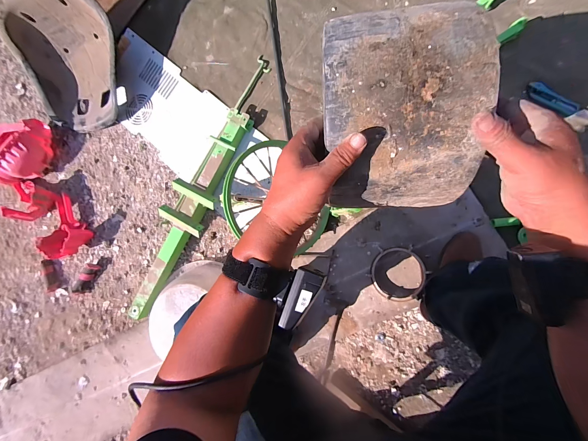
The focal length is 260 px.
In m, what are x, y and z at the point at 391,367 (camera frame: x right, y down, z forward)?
(0.278, 0.418, 0.737)

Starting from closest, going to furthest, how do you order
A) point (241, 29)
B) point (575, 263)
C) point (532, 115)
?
1. point (575, 263)
2. point (532, 115)
3. point (241, 29)

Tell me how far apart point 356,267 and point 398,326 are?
201 millimetres

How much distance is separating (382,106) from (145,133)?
944 mm

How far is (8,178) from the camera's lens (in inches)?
35.63

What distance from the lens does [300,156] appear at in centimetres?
27.0

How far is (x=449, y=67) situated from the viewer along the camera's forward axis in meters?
0.246

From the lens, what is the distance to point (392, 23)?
0.271 m

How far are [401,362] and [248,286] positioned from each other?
668 mm

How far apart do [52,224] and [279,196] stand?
43.97 inches

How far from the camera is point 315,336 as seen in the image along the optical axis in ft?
2.536

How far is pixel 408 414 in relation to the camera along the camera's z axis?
716mm

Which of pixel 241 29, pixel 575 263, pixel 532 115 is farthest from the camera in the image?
pixel 241 29

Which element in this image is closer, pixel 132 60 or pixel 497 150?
pixel 497 150

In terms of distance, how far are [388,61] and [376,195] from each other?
0.476 ft

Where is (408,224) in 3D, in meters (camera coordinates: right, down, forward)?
(0.321, 0.012, 0.726)

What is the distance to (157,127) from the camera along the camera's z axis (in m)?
0.930

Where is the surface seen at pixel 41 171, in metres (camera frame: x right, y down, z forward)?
(-0.918, -0.177, 0.943)

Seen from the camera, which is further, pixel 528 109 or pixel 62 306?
pixel 62 306

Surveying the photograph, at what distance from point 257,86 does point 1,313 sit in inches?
50.30

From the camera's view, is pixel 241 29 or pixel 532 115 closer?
pixel 532 115

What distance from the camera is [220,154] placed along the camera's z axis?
832mm

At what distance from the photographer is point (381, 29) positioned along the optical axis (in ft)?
0.883
